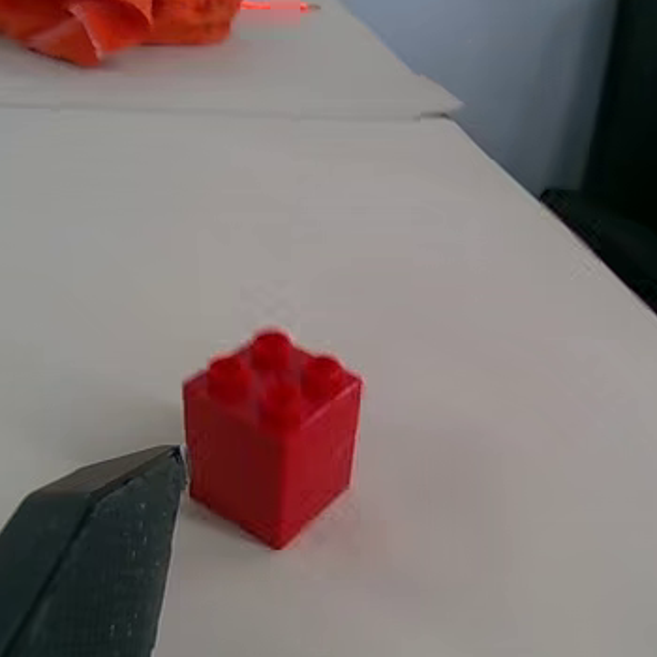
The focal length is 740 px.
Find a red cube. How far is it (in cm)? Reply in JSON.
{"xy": [273, 436], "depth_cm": 16.6}
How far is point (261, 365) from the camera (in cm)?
17.9
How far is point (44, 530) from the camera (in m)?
0.069
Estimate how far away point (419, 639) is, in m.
0.167
